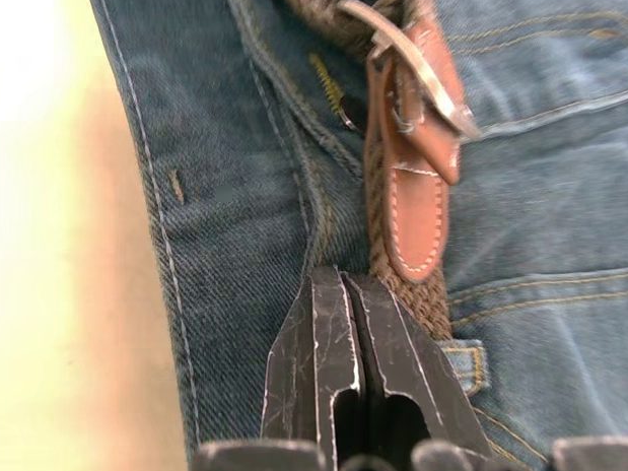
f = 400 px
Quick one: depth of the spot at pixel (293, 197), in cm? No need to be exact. 11 centimetres.
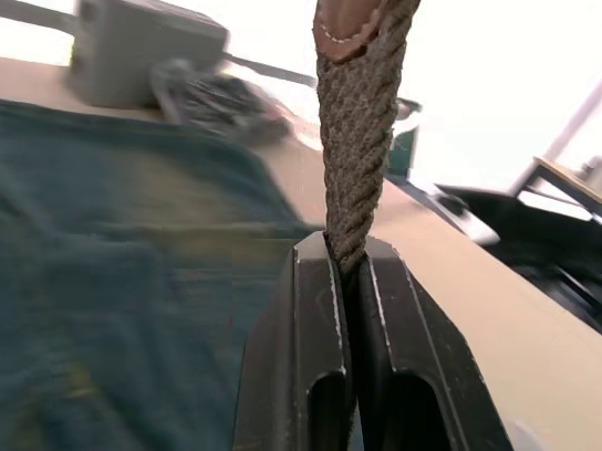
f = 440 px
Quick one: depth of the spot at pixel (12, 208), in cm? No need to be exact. 27 centimetres.
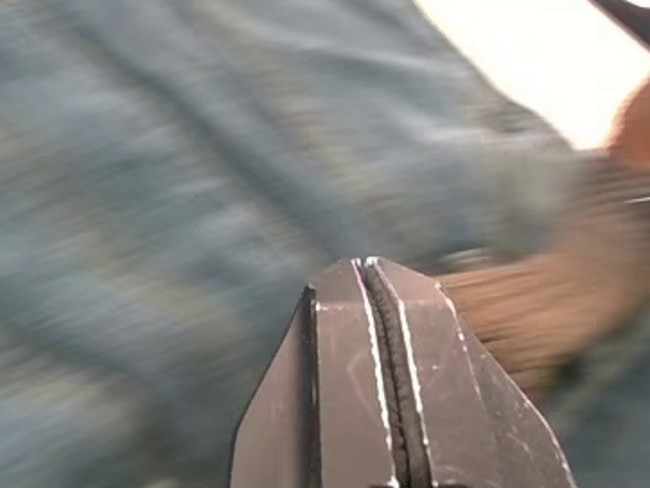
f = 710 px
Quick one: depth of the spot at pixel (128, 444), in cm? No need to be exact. 11 centimetres.
